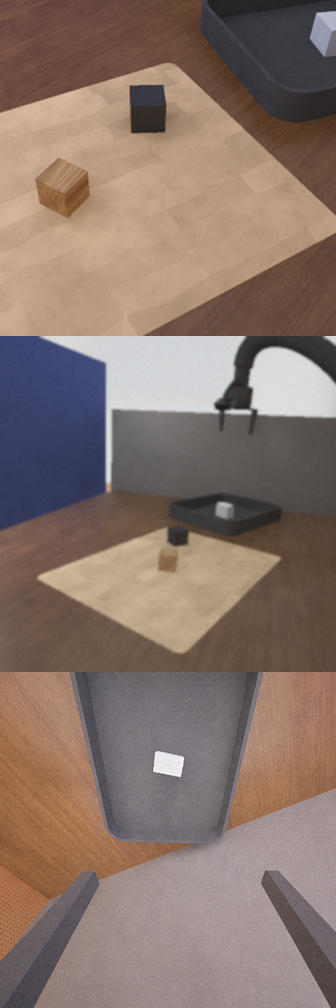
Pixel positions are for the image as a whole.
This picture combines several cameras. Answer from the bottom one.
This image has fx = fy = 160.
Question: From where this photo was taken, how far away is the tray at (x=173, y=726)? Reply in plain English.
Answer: The range from the camera to the tray at (x=173, y=726) is 27.4cm.

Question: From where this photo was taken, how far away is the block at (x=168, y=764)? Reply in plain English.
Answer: The range from the camera to the block at (x=168, y=764) is 26.9cm.

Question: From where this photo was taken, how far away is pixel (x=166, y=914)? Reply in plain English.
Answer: The range from the camera to pixel (x=166, y=914) is 27.9cm.

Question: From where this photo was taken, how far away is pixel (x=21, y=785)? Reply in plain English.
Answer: The range from the camera to pixel (x=21, y=785) is 34.4cm.

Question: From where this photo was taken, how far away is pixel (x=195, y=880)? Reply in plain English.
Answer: The range from the camera to pixel (x=195, y=880) is 30.5cm.

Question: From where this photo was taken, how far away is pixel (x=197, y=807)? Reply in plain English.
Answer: The range from the camera to pixel (x=197, y=807) is 35.2cm.

